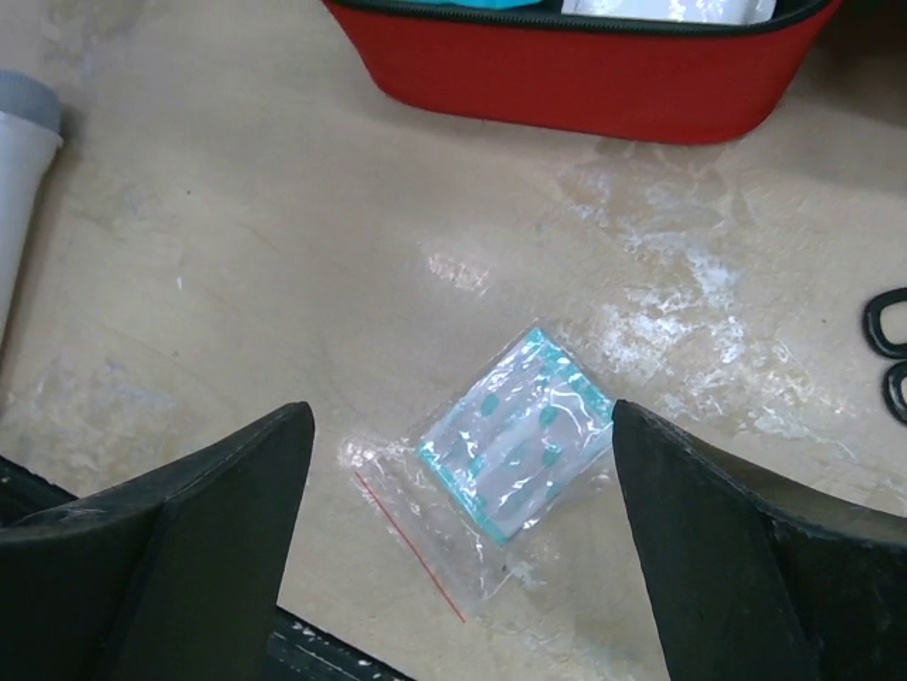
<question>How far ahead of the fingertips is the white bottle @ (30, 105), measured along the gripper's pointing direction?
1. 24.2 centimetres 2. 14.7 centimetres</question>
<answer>1. 24.2 centimetres</answer>
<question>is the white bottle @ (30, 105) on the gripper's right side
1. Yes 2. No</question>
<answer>2. No</answer>
